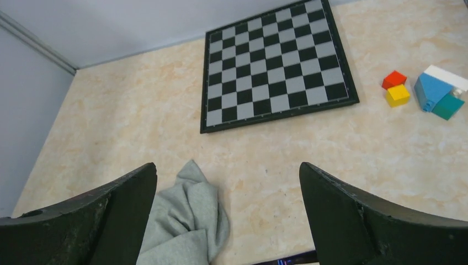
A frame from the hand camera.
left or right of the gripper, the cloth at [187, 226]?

left

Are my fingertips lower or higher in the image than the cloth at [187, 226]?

Higher.

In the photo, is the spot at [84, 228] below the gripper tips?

Yes.

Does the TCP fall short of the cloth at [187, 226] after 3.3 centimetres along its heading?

Yes.

